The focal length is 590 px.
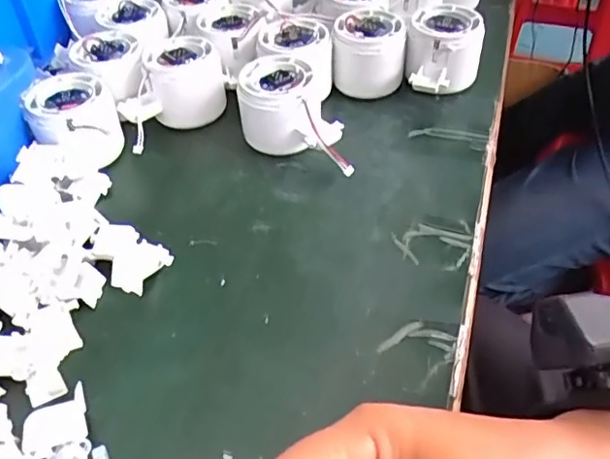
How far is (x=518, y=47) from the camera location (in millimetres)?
2131

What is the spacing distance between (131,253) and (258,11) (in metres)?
0.238

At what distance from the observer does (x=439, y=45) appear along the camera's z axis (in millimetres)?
442

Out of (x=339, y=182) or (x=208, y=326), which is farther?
(x=339, y=182)

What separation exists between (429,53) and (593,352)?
29.5cm

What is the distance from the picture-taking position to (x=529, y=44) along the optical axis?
2122 mm

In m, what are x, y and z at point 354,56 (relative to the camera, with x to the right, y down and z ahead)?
(0.038, -0.131, 0.450)

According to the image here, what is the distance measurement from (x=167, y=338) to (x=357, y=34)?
0.884ft

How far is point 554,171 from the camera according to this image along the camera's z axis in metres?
0.738

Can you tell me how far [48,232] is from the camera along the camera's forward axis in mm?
356

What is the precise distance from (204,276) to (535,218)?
0.487 m

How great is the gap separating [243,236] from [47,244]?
0.388ft

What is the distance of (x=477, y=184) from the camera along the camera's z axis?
0.399 m

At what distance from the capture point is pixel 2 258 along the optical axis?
0.343 meters

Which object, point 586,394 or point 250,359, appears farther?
point 250,359

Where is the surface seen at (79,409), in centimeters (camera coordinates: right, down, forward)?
(-10.9, 8.7, 28.6)

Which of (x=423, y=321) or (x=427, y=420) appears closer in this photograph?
(x=427, y=420)

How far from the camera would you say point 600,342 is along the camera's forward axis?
0.715 ft

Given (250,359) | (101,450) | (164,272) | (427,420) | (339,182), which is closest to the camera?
(427,420)

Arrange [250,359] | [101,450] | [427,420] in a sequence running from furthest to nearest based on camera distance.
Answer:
[250,359]
[101,450]
[427,420]

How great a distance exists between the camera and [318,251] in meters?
0.367

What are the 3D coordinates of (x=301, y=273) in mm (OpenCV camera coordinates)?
(-2, 26, 358)

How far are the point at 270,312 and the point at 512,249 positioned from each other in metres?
0.473
